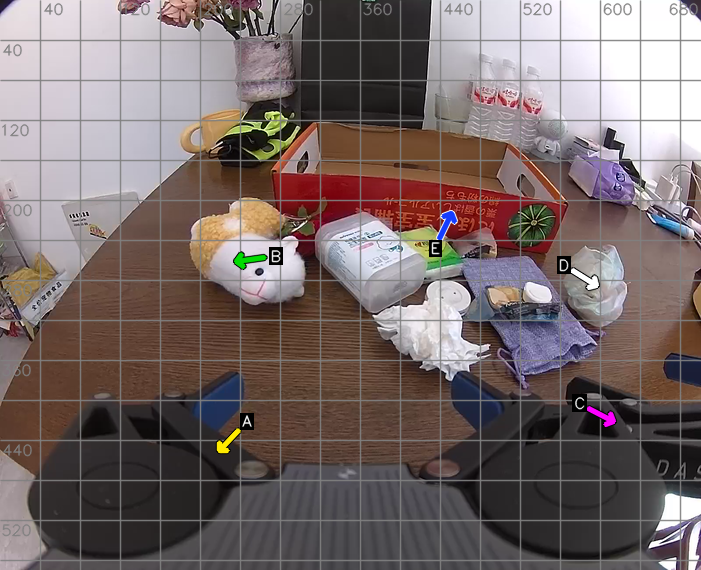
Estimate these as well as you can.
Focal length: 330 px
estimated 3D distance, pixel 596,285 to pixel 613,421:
0.246 meters
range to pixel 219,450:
0.064 meters
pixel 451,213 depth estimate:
0.314 meters
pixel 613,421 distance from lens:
0.064 meters
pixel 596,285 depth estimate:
0.245 meters
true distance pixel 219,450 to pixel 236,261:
0.204 meters
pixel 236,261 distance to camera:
0.249 meters
